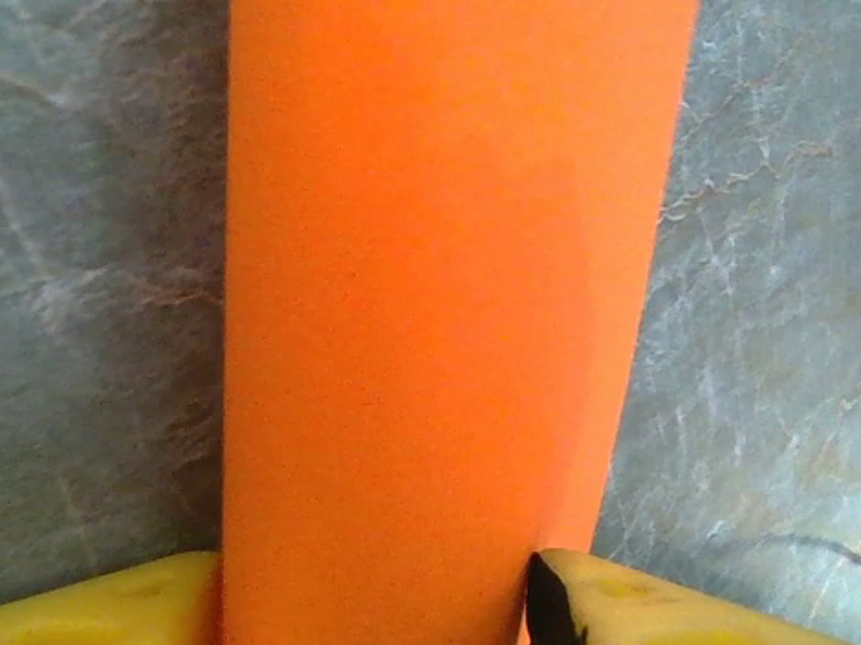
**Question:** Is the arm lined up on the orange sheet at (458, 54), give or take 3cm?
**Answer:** No.

